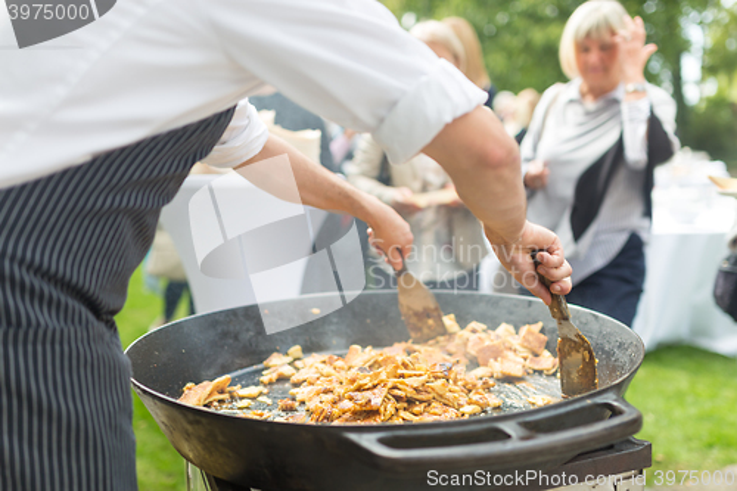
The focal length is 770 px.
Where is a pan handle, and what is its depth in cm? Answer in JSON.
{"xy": [503, 437], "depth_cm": 92.1}
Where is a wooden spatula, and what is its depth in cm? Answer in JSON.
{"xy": [571, 348], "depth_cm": 118.6}
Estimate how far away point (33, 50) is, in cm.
78.2
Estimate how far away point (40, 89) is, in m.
0.774
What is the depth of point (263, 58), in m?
0.769
